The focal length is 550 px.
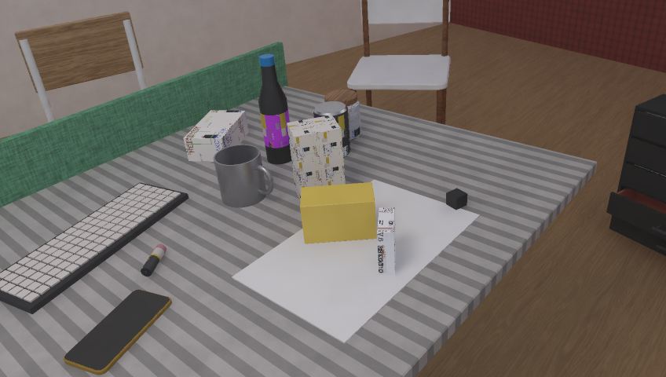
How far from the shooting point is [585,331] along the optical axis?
5.475 ft

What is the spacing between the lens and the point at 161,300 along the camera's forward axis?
818mm

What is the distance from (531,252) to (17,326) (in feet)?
5.60

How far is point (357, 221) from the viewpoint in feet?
2.96

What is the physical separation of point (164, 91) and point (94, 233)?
18.57 inches

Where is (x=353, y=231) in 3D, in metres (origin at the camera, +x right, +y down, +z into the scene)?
(0.033, 0.071, 0.912)

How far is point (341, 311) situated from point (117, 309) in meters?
0.33

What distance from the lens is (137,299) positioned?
824 millimetres

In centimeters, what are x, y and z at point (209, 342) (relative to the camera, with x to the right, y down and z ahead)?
(-16.9, 21.1, 74.7)

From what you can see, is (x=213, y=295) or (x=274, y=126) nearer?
(x=213, y=295)

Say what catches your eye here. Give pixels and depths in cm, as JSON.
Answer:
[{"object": "battery", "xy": [153, 260], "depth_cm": 89.3}, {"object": "phone", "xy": [117, 332], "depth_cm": 76.6}, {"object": "box", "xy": [316, 152], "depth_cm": 98.3}]

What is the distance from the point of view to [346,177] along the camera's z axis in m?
1.12

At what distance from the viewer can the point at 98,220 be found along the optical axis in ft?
3.33

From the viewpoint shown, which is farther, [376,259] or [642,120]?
[642,120]

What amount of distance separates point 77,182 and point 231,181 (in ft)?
1.33

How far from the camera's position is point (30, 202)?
1.13m

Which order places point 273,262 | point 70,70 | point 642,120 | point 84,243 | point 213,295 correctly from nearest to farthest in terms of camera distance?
point 213,295 → point 273,262 → point 84,243 → point 642,120 → point 70,70

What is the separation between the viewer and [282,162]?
1189 mm
